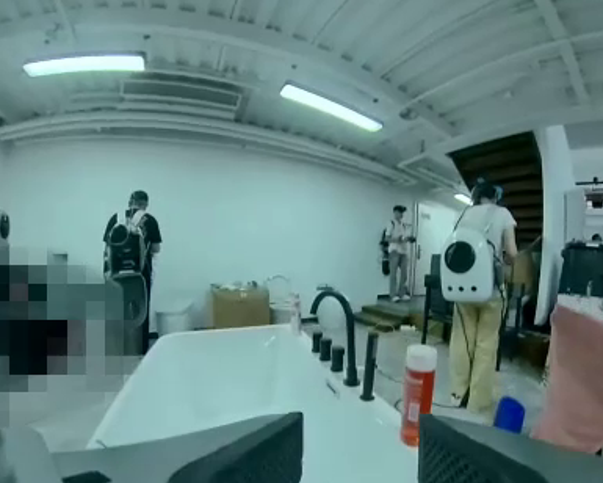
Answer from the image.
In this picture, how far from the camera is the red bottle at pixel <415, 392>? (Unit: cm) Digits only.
34.6

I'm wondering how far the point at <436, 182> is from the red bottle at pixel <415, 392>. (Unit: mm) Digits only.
4549

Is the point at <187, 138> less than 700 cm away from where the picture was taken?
Yes.

